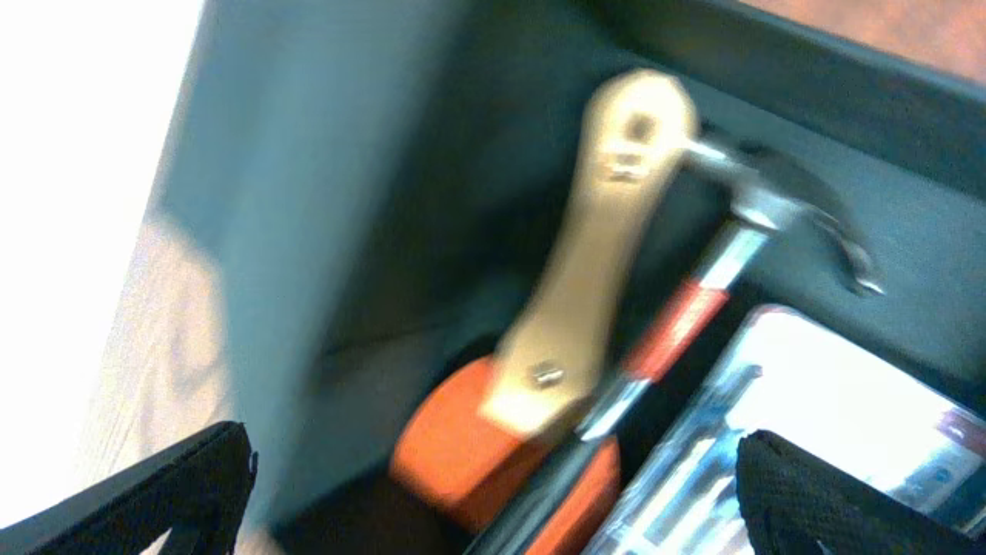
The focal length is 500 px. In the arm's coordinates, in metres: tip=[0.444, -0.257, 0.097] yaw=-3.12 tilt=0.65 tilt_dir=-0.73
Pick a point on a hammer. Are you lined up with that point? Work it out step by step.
Hammer: pixel (781, 195)
Spot straight below the gripper: (607, 378)
Gap right in the image ~ 0.047 m
Gap up in the image ~ 0.056 m
Image right, in the arm's axes = (cos(yaw), sin(yaw)) = (cos(-3.12), sin(-3.12)) = (-1.000, -0.022)
Image up, in the arm's axes = (-sin(yaw), cos(yaw)) = (0.022, -1.000)
Move = gap right * image right + gap up * image up = 0.047 * (-1.000, -0.022) + 0.056 * (0.022, -1.000) = (-0.046, -0.057) m
Target = tip + move = (0.444, -0.257) + (-0.046, -0.057) = (0.398, -0.314) m
Length of the move = sqrt((-0.046)**2 + (-0.057)**2) = 0.073 m
Lined up (within 0.02 m)? 0.073 >= 0.02, so no
